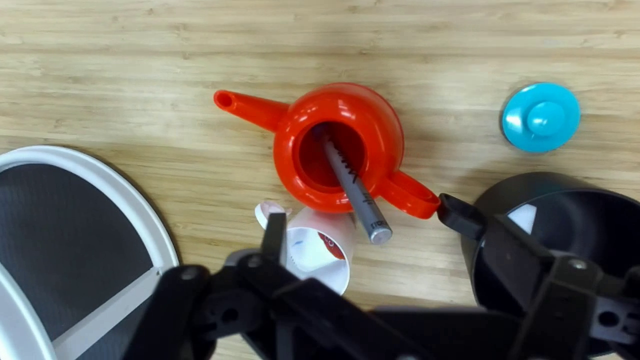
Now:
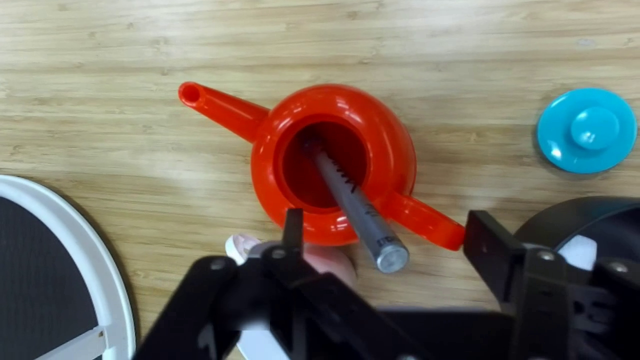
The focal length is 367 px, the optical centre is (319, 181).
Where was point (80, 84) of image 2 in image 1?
[110, 65]
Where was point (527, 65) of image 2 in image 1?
[500, 60]
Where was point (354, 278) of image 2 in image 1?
[353, 231]
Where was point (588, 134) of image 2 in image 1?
[540, 123]
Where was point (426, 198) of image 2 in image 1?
[412, 168]
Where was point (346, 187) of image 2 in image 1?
[348, 177]
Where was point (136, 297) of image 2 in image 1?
[179, 243]
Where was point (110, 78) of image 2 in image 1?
[137, 60]
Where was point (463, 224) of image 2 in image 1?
[439, 189]
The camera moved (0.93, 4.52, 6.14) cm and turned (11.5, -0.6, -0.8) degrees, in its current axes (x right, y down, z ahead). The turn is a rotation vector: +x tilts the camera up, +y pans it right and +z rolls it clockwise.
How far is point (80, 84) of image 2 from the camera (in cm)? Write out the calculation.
Match in image 1: (110, 65)
Lens distortion: small
With the camera's turn undone = (110, 65) rotated by (-11.5, 0.6, 0.8) degrees = (125, 140)
Parallax in y = 140 − 84 = 56 px
Pixels from centre = 140 − 181 = -41 px
Depth = (focal length × move down − pixels from centre × move ahead) / parallax = (367 × 4.52 − (-41) × 6.14) / 56 = (1658.84 − (-251.74)) / 56 = 1910.58 / 56 = 34.1 cm
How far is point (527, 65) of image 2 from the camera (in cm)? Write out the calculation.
Match in image 1: (500, 60)
Lens distortion: small
With the camera's turn undone = (500, 60) rotated by (-11.5, 0.6, 0.8) degrees = (498, 140)
Parallax in y = 140 − 65 = 75 px
Pixels from centre = 140 − 181 = -41 px
Depth = (focal length × move down − pixels from centre × move ahead) / parallax = (367 × 4.52 − (-41) × 6.14) / 75 = (1658.84 − (-251.74)) / 75 = 1910.58 / 75 = 25.5 cm
